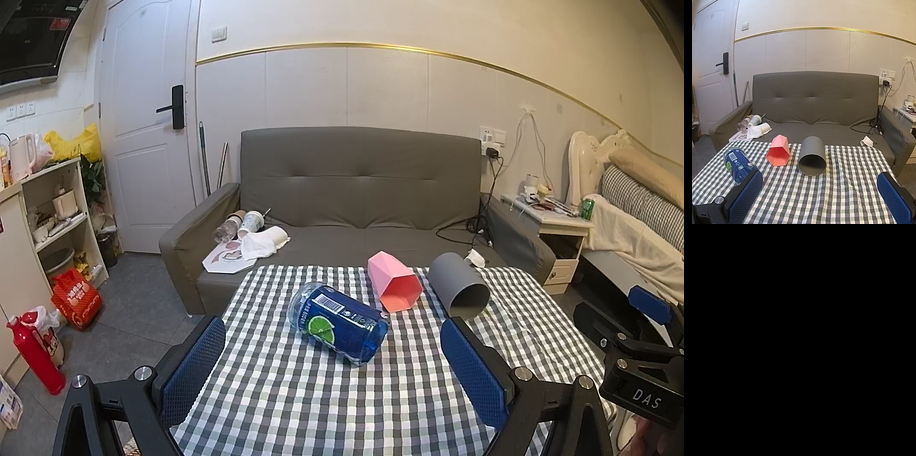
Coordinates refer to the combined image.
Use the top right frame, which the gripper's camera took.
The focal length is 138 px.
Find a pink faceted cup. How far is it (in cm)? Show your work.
Pixel: (779, 152)
Edges: (770, 147), (790, 155)
Apparent size = √((790 − 770)² + (155 − 147)²) = 22 px
Real size ≈ 6.0 cm
Distance = focal length × real size / apparent size = 138 × 6.0 / 22 = 37.6 cm
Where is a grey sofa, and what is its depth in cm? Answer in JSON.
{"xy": [816, 107], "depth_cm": 115.0}
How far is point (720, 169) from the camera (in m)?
0.326
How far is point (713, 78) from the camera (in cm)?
119.4
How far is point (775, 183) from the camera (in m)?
0.311
